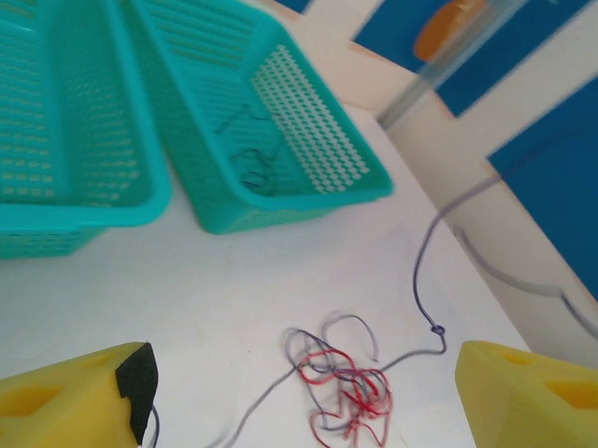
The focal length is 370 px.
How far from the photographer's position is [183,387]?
282 mm

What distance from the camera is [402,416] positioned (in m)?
0.40

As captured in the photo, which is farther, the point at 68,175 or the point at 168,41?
the point at 168,41

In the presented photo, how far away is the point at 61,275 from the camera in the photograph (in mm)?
276

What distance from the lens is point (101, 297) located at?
0.28 metres

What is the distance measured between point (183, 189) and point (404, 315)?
1.089 feet

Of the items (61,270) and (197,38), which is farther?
(197,38)

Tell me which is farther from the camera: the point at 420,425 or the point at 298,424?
the point at 420,425

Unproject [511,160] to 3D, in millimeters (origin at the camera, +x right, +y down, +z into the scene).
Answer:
(435, -130, 748)

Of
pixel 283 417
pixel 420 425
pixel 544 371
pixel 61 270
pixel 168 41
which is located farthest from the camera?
pixel 168 41

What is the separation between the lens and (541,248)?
0.71 metres

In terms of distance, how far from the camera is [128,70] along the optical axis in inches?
11.69

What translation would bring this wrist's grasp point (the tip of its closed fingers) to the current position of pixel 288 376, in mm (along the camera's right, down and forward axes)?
(-12, 109, 249)

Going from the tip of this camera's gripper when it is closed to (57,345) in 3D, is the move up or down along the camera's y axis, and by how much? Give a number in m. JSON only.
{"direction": "down", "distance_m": 0.049}

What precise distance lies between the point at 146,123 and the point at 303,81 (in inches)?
12.60

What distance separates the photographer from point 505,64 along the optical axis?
2.469ft

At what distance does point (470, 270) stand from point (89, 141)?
67.3cm

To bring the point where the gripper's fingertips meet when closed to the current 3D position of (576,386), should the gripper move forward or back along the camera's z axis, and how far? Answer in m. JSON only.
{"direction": "back", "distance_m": 0.023}

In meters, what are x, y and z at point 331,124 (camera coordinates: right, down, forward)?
(0.044, -0.138, 0.514)

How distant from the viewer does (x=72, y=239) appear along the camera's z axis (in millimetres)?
249

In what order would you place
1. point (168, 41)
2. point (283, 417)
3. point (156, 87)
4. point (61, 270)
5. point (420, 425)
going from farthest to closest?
1. point (168, 41)
2. point (420, 425)
3. point (156, 87)
4. point (283, 417)
5. point (61, 270)

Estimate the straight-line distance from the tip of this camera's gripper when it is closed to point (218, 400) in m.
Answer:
0.24

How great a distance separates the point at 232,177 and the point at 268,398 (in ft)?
0.63

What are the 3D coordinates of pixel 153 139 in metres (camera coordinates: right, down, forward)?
(-0.107, -0.062, 0.269)

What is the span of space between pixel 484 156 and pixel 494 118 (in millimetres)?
81

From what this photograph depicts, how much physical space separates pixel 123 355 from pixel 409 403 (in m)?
0.41

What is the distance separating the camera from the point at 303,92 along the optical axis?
53.8 centimetres
